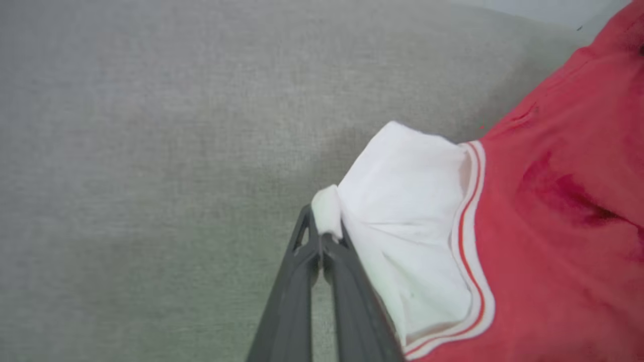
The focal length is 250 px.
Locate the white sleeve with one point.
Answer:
(403, 201)

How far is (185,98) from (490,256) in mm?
268

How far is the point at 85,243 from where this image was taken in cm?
15.9

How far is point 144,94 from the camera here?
0.659 ft

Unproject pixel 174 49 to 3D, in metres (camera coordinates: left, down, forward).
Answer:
(0.133, -0.116, 0.222)

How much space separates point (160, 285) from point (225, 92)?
15.4 centimetres

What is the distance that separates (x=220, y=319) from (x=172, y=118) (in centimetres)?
15.3

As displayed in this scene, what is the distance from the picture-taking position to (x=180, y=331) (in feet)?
0.498

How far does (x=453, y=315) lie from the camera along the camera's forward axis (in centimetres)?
16.8

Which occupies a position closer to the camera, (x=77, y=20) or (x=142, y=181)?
(x=142, y=181)

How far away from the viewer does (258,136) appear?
199 millimetres

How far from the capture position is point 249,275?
16.6 cm

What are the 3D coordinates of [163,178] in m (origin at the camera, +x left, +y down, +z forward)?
(0.114, 0.002, 0.179)

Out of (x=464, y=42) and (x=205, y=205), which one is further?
(x=464, y=42)

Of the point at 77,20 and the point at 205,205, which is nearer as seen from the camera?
the point at 205,205

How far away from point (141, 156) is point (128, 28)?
0.465 ft

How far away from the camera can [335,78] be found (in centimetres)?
23.4

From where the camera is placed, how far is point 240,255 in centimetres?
16.9
